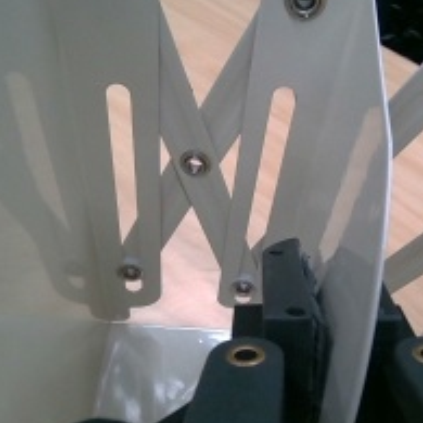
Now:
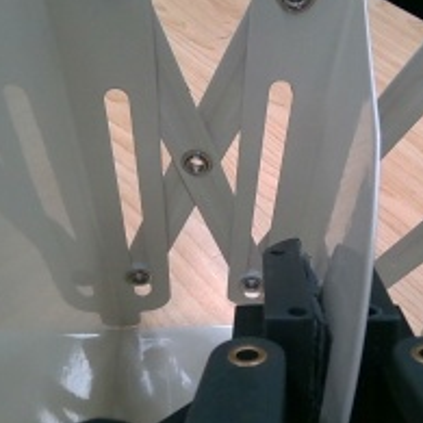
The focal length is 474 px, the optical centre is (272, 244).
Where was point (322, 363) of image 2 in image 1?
on the gripper
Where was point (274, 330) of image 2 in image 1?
on the gripper
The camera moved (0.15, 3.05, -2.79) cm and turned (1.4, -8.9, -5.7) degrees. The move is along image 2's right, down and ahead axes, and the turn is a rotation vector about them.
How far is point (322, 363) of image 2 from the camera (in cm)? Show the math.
In image 1: it moves with the camera, so can't triangulate
Depth ≈ 7.7 cm
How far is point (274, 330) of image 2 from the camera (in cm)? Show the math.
In image 1: it moves with the camera, so can't triangulate
Depth ≈ 7.4 cm
